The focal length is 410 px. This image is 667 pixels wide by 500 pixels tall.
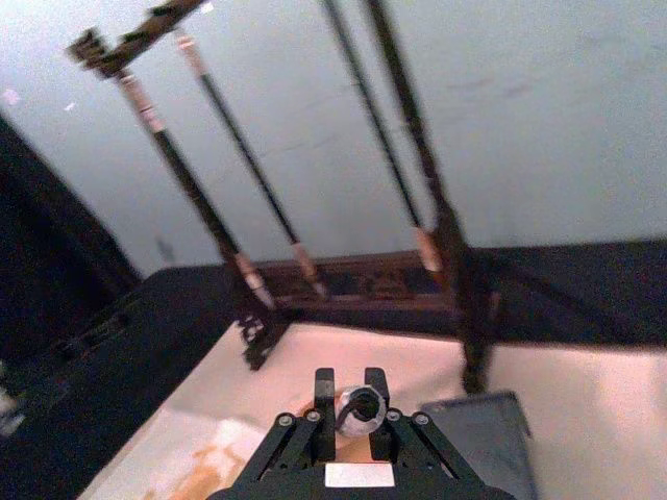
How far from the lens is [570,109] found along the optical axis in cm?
34.5

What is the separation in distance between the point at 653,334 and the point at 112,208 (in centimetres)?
96.0

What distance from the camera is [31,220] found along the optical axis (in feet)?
2.987

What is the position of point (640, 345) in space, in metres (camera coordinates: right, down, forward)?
(0.217, 0.067, 0.285)

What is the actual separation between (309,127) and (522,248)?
0.925 ft

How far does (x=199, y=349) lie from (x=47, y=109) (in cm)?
58.8

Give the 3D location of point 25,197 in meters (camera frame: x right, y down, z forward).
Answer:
(-0.674, -0.117, 0.897)

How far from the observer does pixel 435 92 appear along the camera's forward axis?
1.298 ft

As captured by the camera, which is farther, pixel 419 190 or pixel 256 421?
pixel 419 190

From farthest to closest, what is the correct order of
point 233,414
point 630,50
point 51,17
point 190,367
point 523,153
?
point 51,17, point 190,367, point 233,414, point 523,153, point 630,50

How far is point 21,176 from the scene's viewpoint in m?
0.885

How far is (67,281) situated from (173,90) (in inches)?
24.35

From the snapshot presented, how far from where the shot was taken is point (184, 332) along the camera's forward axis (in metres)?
0.627

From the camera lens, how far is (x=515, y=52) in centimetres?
34.1

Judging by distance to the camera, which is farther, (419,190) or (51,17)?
(51,17)

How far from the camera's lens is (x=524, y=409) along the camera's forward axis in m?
0.289

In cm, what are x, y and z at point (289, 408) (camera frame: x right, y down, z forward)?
(-4.0, 15.4, 39.7)

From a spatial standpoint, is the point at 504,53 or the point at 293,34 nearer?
the point at 504,53

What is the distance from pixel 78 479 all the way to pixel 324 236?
0.414m

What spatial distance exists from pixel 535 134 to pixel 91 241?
0.966 m

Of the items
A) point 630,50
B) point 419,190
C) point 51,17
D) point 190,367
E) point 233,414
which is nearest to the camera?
point 630,50

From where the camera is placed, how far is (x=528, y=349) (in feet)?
1.073

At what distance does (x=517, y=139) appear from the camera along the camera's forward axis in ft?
1.255
